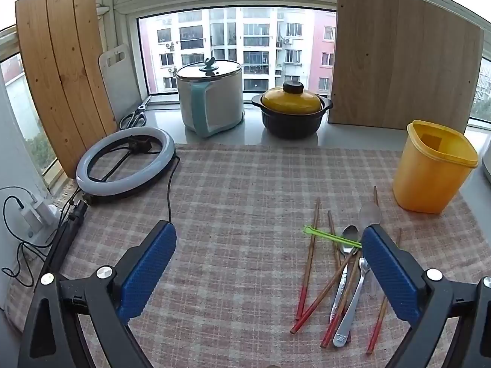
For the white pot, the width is 15.8 cm.
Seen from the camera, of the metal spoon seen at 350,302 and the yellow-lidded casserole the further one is the yellow-lidded casserole.
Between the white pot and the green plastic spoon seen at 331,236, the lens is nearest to the green plastic spoon.
